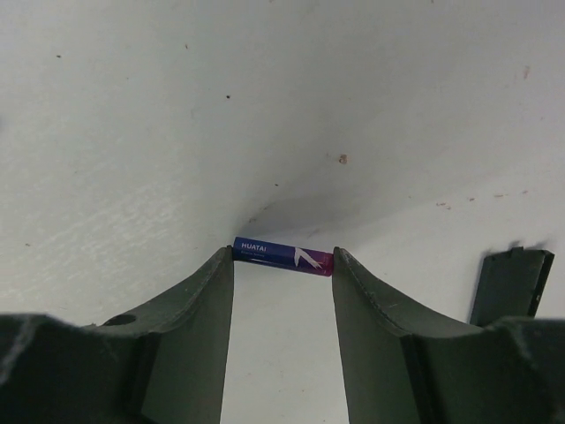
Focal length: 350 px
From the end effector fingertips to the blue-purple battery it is 0.9 centimetres.
